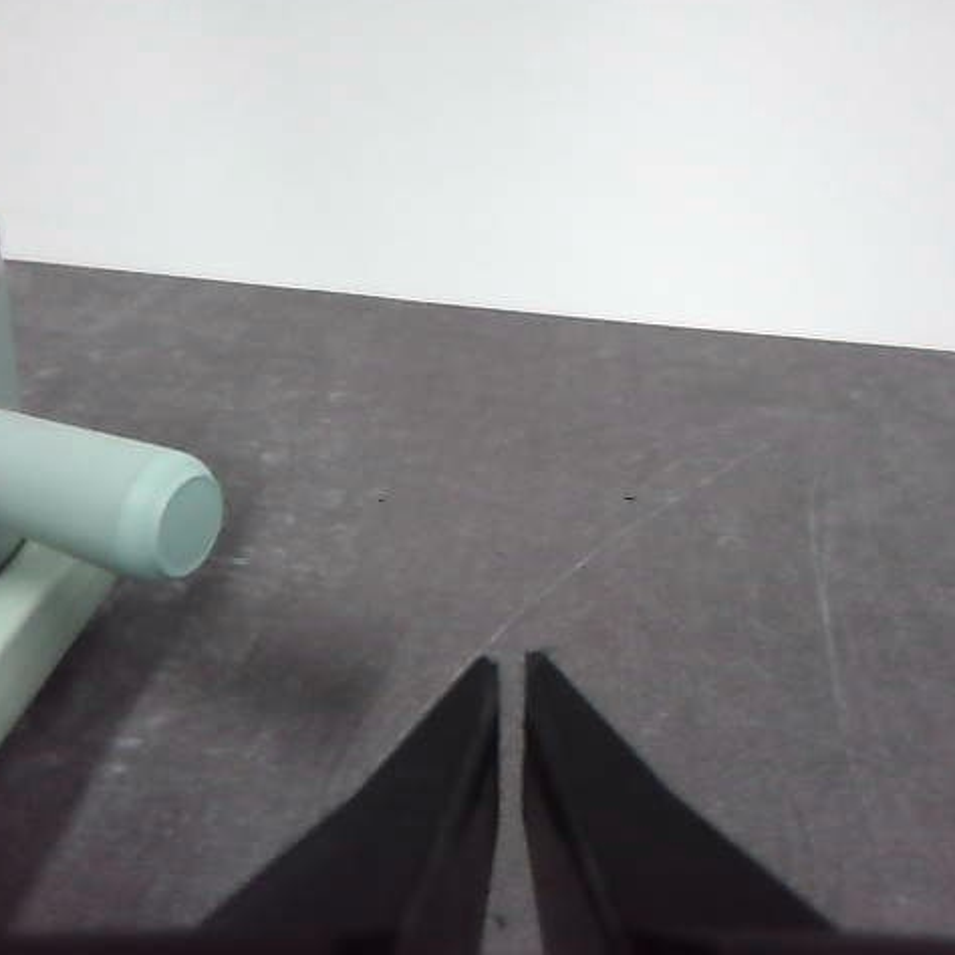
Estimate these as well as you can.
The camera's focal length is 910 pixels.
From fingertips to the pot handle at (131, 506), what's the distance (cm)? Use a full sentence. Measured at the fingertips, my distance to the pot handle is 11.7 centimetres.
